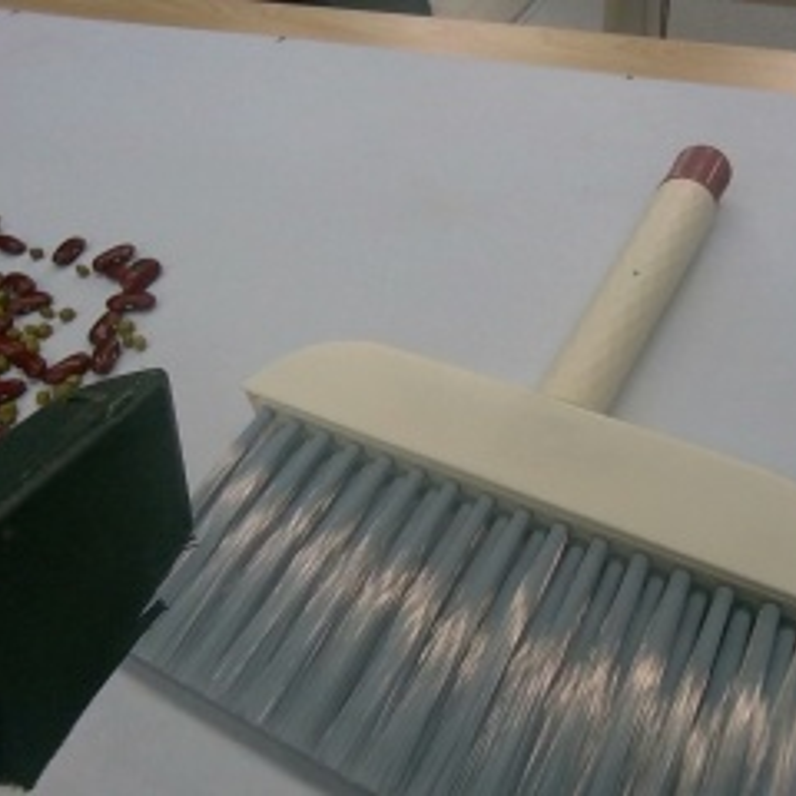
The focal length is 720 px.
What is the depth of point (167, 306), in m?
0.254
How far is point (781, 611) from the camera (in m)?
0.154
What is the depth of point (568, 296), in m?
0.249
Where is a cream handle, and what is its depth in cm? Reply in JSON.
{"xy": [601, 349], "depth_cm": 21.5}
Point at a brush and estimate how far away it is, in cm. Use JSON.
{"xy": [515, 601], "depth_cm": 16.2}
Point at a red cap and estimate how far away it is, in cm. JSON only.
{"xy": [704, 167], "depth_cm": 26.6}
